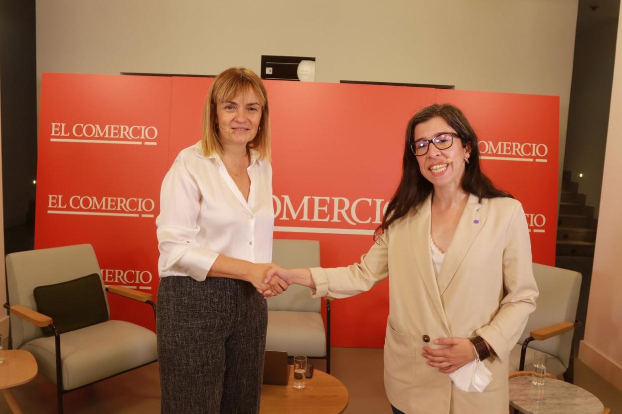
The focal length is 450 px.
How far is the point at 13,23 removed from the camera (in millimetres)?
4836

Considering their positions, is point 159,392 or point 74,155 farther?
point 74,155

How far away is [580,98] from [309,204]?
399 centimetres

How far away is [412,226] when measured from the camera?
1.66m

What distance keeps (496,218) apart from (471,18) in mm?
4374

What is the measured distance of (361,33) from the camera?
5.14m

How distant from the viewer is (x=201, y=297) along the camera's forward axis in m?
1.64

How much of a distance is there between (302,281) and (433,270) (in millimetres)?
568

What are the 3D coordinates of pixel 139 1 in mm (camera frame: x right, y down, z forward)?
(-1918, -2297, 5070)

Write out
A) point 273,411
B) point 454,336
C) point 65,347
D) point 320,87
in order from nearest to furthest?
point 454,336
point 273,411
point 65,347
point 320,87

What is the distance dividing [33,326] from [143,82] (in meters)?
2.29

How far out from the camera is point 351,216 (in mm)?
4219

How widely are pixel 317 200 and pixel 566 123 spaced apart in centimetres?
310

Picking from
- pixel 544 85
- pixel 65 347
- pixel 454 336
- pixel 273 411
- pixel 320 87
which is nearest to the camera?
pixel 454 336

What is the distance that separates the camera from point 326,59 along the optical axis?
5.16 m

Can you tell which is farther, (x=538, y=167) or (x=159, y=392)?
(x=538, y=167)

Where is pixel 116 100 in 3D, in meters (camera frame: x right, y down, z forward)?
(-1.81, -0.99, 4.23)

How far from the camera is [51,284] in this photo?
10.7 ft

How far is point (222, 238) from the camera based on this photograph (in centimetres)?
169

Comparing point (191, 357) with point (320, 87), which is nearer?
point (191, 357)

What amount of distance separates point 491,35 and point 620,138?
6.34ft

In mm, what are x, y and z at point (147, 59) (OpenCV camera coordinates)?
(-1853, -1667, 5137)

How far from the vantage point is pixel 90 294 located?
337cm
